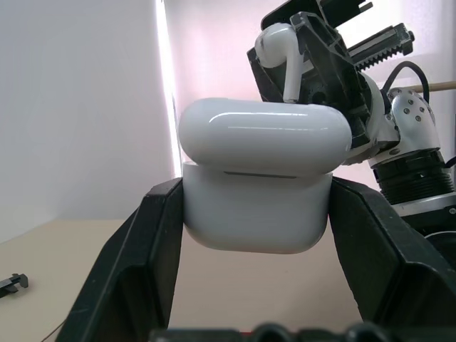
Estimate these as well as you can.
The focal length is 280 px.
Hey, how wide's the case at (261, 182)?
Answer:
about 47 millimeters
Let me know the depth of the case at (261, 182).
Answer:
about 88 millimeters
